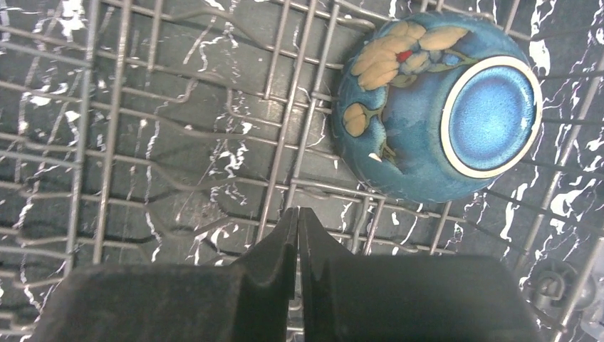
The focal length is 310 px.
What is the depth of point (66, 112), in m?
0.182
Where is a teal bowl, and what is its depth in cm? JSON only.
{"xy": [436, 113], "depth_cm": 14.8}
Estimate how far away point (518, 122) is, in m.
0.155
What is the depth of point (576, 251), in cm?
29.2
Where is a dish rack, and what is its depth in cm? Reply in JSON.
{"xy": [134, 185], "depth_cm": 19.9}
